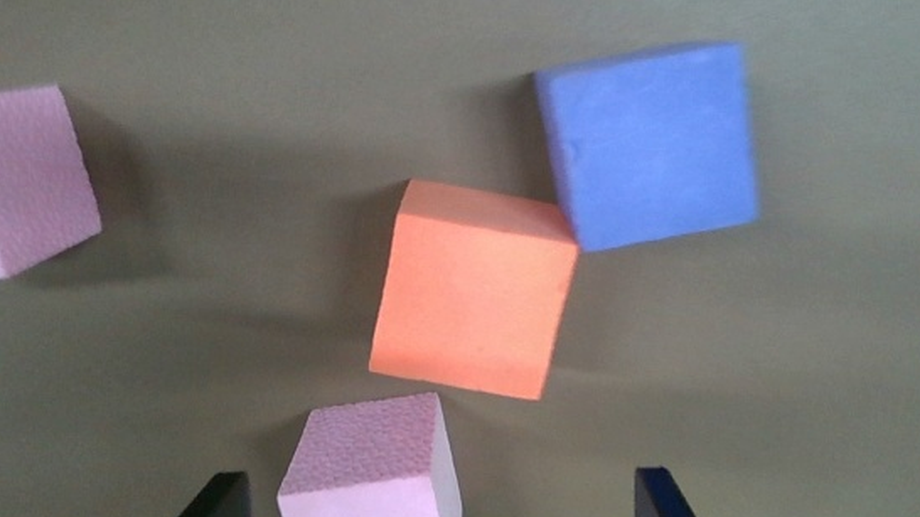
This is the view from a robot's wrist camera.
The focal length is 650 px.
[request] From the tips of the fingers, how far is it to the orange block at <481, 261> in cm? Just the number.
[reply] 7.6
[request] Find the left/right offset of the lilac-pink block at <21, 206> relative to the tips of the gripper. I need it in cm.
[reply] 15.2 to the left
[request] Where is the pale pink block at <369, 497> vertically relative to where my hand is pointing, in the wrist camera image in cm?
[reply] 4.1 down
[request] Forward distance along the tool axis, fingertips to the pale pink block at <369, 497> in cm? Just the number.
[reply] 6.9
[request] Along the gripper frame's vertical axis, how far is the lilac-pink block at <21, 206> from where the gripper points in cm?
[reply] 6.5 up
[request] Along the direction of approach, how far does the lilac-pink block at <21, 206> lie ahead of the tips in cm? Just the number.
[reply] 7.2
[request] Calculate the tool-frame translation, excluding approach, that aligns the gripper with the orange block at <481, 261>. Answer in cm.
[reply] 0.9 to the right, 4.7 up
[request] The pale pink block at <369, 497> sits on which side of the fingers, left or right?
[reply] left
